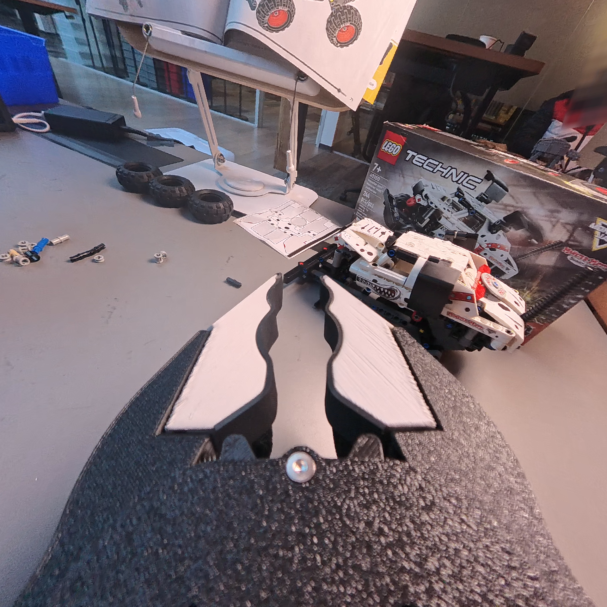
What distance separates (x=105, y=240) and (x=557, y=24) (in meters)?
3.922

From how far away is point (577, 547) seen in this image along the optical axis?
0.153 m

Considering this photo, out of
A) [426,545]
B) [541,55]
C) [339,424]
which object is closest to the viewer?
[426,545]

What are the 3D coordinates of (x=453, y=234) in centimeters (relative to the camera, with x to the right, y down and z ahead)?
(14.1, -6.5, 23.9)

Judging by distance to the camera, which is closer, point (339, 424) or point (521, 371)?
point (339, 424)

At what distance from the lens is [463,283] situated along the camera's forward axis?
0.622ft

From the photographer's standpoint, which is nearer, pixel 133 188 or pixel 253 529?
pixel 253 529

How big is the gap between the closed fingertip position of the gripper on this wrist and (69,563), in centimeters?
13.0

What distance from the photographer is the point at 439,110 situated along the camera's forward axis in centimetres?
145.1

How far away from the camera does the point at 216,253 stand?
29.0cm

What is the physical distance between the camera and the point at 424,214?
0.298 meters

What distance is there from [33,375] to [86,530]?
179 mm

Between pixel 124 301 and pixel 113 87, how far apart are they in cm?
526.9

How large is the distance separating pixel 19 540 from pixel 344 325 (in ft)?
0.574

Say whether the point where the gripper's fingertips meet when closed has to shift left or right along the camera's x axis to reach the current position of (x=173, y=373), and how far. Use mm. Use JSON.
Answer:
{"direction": "left", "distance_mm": 39}

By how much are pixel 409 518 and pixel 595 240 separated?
0.283m

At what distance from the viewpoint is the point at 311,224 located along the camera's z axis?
37.3 cm

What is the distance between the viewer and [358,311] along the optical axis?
105 millimetres

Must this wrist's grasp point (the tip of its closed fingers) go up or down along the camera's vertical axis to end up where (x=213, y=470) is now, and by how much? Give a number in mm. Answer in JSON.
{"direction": "down", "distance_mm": 48}

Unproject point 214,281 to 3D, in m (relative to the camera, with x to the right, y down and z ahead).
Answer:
(-0.089, -0.022, 0.257)

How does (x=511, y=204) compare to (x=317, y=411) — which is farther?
(x=511, y=204)

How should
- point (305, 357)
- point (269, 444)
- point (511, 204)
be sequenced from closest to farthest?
point (269, 444), point (305, 357), point (511, 204)

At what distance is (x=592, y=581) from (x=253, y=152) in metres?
3.244

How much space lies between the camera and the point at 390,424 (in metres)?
0.064

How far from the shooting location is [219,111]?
3.909 meters

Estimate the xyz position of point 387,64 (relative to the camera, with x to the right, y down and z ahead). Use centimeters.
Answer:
(8.5, -24.2, 25.9)

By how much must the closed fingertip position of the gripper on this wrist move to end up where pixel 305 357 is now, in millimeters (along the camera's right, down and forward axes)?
(1, 60, 61)
